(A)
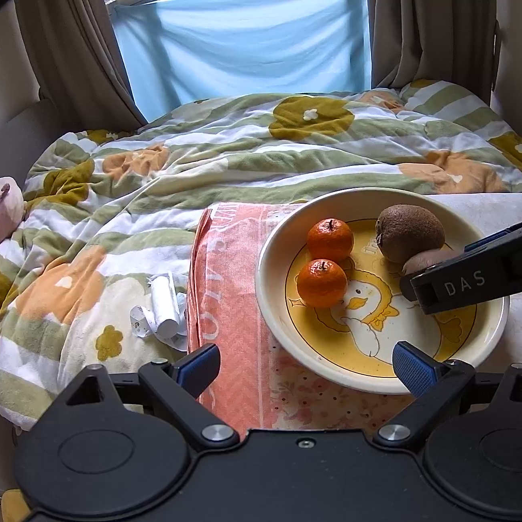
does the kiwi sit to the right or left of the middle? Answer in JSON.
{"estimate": "right"}

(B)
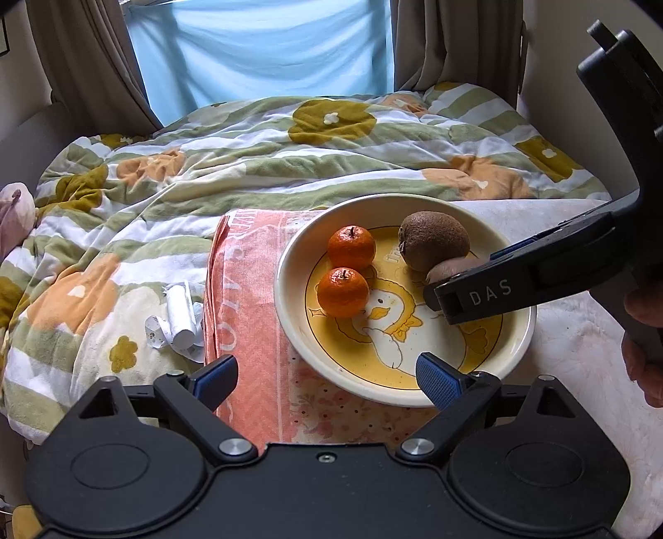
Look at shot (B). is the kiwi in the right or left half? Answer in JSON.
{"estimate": "right"}

